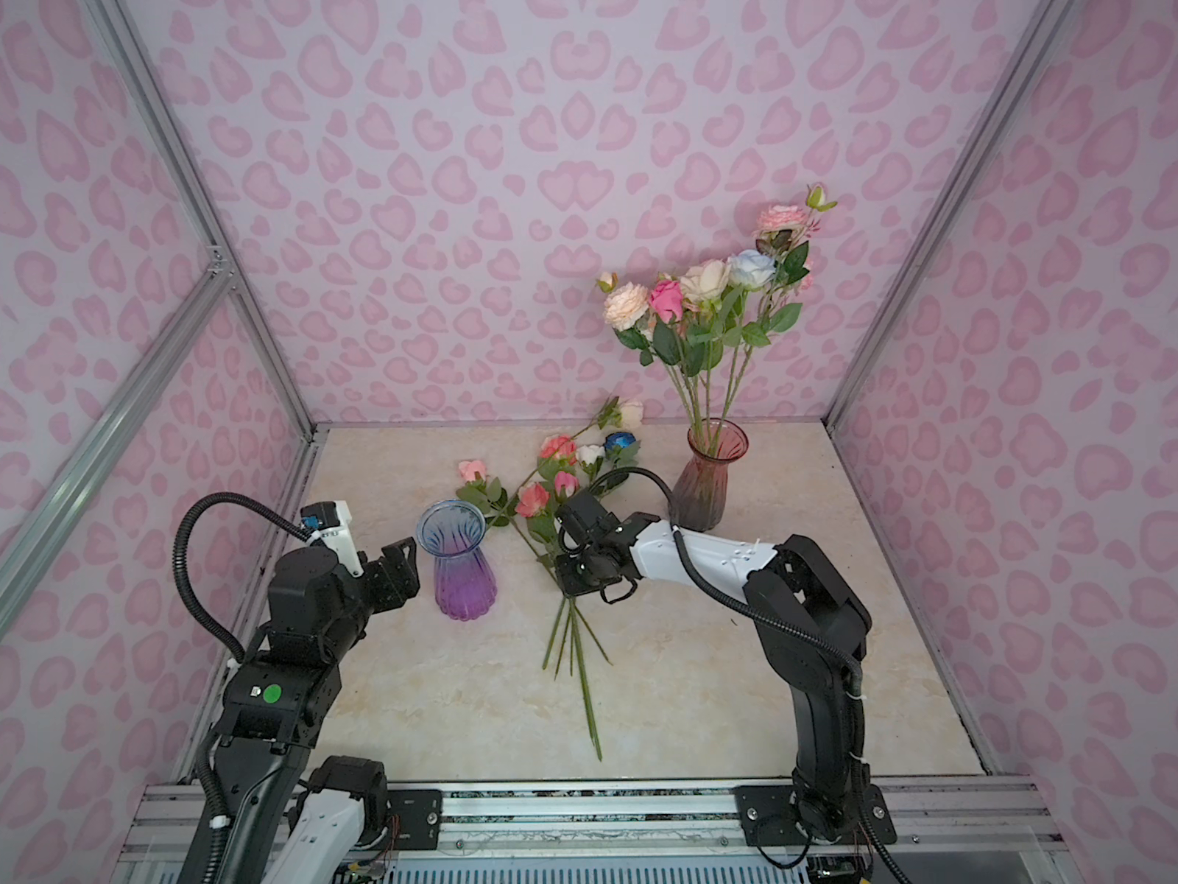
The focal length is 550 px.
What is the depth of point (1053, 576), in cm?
75.5
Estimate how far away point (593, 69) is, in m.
0.77
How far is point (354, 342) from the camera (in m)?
1.11
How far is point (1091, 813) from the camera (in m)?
0.69
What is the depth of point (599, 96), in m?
0.80
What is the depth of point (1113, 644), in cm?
67.3
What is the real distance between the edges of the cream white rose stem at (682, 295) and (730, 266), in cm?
7.6
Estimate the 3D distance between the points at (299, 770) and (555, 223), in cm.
85.2
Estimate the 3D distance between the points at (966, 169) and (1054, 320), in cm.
27.5
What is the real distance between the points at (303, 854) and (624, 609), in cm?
57.0
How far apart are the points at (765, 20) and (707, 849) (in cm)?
110.4
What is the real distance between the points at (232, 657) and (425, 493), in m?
0.62
